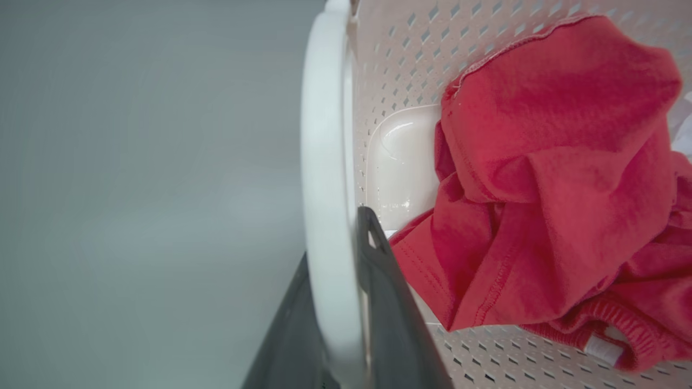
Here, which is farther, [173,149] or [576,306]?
[173,149]

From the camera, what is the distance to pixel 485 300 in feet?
0.439

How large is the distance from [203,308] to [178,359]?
4.5 centimetres

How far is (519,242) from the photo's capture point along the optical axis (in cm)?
12.8

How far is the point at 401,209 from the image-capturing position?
177 millimetres

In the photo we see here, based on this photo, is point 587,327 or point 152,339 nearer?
point 587,327

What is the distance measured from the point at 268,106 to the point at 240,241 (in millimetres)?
115

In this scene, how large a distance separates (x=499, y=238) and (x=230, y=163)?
0.199m

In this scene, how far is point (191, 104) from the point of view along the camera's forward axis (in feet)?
0.734

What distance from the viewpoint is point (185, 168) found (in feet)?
0.712

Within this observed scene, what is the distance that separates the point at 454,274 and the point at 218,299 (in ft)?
0.562

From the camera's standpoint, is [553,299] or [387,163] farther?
[387,163]

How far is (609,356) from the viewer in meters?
0.126

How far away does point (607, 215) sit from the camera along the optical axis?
0.367 feet

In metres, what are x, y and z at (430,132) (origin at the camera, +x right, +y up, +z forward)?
(0.055, 0.049, 0.176)

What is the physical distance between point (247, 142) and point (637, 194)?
0.242 meters

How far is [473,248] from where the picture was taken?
0.140 metres

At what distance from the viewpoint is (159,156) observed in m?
0.219

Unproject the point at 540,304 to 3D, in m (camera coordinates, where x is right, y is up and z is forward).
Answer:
(0.095, -0.048, 0.127)

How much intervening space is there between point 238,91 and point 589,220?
0.252 meters

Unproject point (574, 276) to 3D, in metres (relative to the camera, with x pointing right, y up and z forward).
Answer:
(0.102, -0.032, 0.115)
